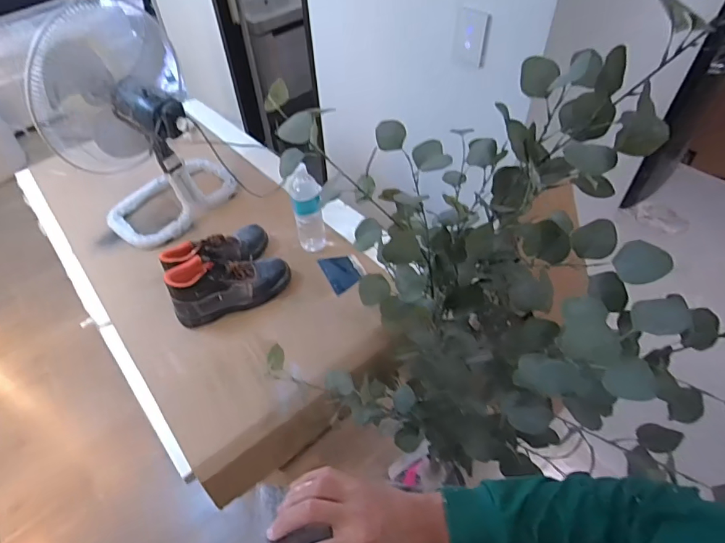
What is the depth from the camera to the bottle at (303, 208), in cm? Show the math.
Opposite edges: (298, 165), (320, 251)
Physical size across the view ≈ 22.7 cm
Apparent size = √((320 − 298)² + (251 − 165)²) = 89 px
Focal length ≈ 450 px
Depth = focal length × physical size / apparent size = 450 × 22.7 / 89 = 114.8 cm
